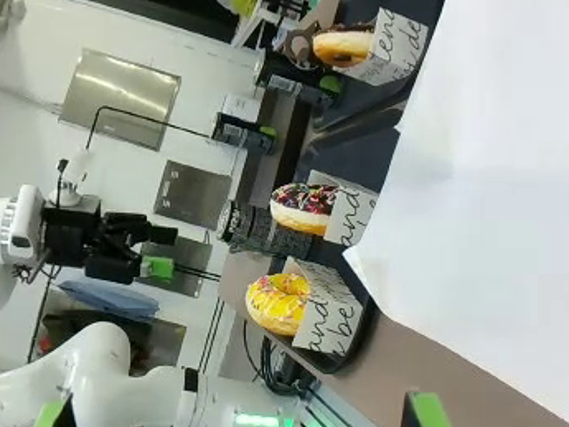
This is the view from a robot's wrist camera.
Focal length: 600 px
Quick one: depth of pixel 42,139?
168.3 in.
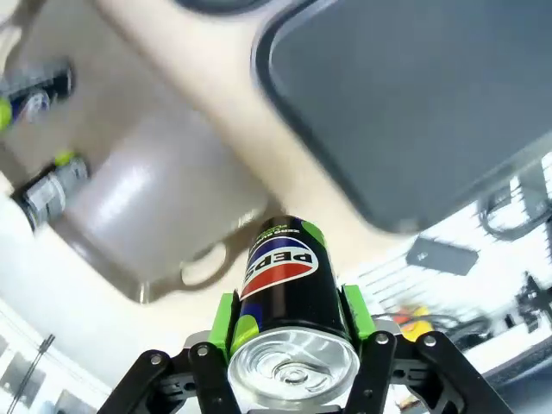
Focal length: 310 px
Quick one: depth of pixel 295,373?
4.3 in.
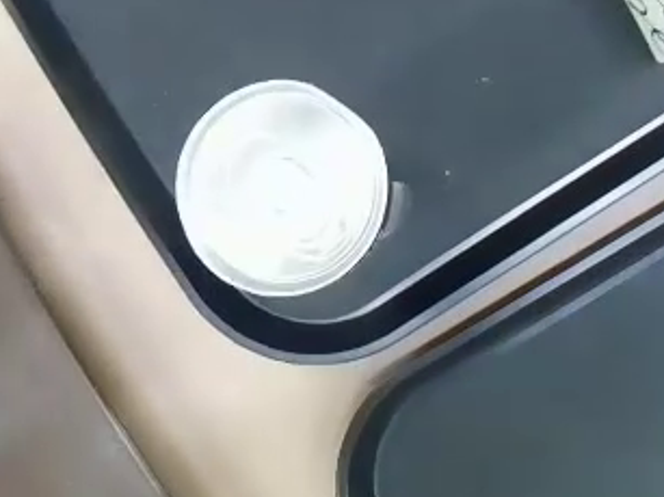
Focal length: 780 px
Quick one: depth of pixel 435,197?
11.7 in.
